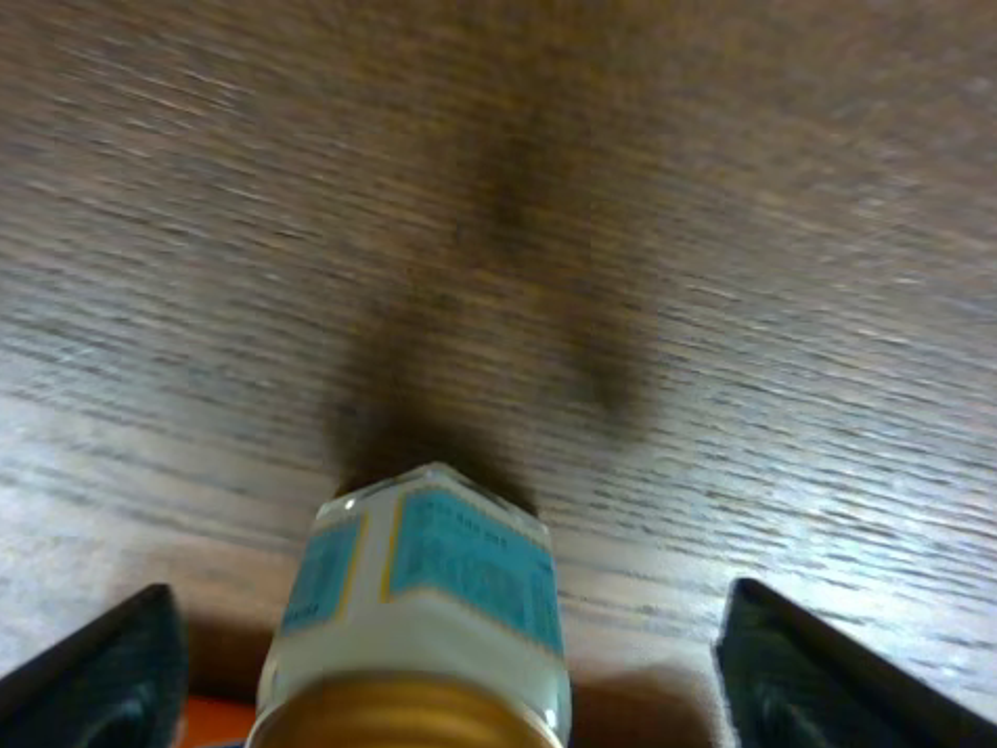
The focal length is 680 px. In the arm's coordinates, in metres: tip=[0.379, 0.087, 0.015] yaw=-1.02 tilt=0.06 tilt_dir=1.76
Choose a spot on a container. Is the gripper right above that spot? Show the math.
Container: at (417, 648)
Where the gripper would land: (464, 513)
Error right in the picture ≈ -0.004 m
Error up in the picture ≈ 0.009 m (as if seen from straight overhead; perspective puts the point's pixel below the landing spot)
Picture right, in the arm's axes = (cos(yaw), sin(yaw)) = (cos(-1.02), sin(-1.02)) = (0.523, -0.852)
Picture up, in the arm's axes = (-sin(yaw), cos(yaw)) = (0.852, 0.523)
Move = error right × picture right + error up × picture up = -0.004 × (0.523, -0.852) + 0.009 × (0.852, 0.523) = (0.006, 0.008) m
Target = tip + move = (0.379, 0.087) + (0.006, 0.008) = (0.385, 0.095) m
Length of the move = √(0.006² + 0.008²) = 0.010 m
Lined up (within 0.02 m)? 0.010 < 0.02, so yes
